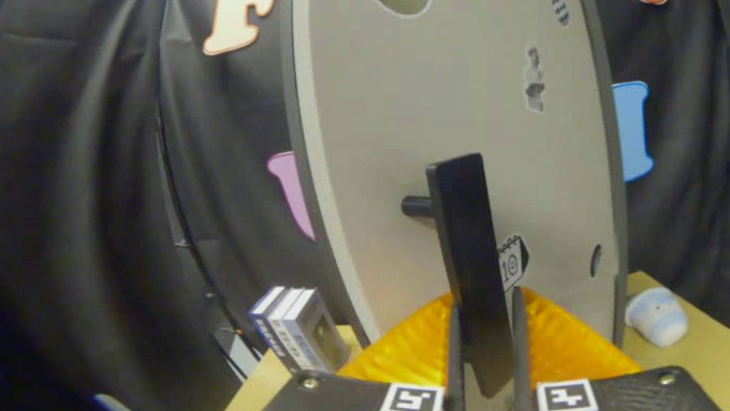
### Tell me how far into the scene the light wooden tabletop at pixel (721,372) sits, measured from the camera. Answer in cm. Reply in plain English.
From the lens, the light wooden tabletop at pixel (721,372) is about 32.7 centimetres away.

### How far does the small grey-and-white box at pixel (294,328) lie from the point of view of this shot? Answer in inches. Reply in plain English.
Looking through the camera, the small grey-and-white box at pixel (294,328) is about 27.0 inches away.

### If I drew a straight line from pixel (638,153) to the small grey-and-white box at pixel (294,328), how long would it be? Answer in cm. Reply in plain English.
The actual distance between pixel (638,153) and the small grey-and-white box at pixel (294,328) is close to 96.8 centimetres.

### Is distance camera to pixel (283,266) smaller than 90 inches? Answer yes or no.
yes

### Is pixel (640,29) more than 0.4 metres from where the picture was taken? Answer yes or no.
yes

